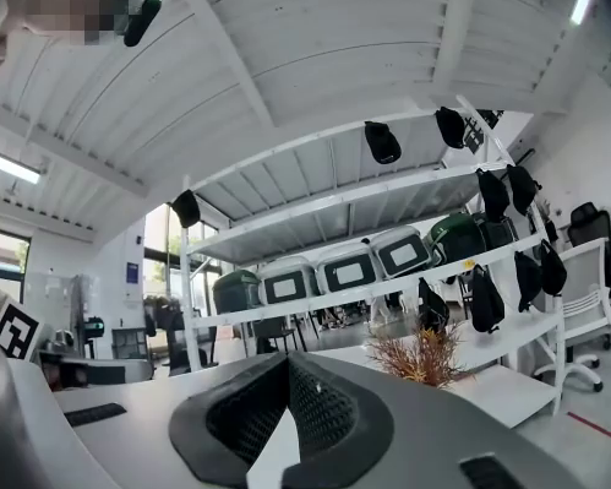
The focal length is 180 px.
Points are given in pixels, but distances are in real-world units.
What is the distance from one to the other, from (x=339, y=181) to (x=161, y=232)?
515.5cm

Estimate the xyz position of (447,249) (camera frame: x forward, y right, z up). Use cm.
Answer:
(79.5, 69.1, -0.9)

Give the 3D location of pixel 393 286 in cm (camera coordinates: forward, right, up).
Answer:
(68.5, 34.8, -15.7)

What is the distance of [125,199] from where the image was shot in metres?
1.951

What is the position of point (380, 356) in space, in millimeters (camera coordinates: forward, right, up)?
(398, 191, -271)

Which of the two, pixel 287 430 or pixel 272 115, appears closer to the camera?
pixel 287 430

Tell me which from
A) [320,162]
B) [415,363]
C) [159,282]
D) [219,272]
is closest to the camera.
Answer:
[415,363]

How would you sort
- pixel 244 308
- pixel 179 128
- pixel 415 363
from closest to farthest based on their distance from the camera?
1. pixel 415 363
2. pixel 244 308
3. pixel 179 128

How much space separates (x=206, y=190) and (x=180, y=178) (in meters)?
1.322

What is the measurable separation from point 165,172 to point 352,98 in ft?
7.797

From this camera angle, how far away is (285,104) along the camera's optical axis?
167.7cm

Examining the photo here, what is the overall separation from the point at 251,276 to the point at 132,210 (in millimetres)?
2596

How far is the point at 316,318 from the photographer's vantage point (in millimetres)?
4432

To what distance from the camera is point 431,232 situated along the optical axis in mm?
896

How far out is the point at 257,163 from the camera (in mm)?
1049

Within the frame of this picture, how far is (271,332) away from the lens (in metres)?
1.939

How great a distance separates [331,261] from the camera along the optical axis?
0.911 metres

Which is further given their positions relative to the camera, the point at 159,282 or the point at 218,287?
the point at 159,282

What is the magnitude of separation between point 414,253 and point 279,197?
105.8 cm

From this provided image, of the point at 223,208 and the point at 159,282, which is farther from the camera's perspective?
the point at 159,282

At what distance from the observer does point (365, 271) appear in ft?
2.829

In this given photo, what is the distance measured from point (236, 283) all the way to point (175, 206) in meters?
0.598

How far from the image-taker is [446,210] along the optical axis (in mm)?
1254
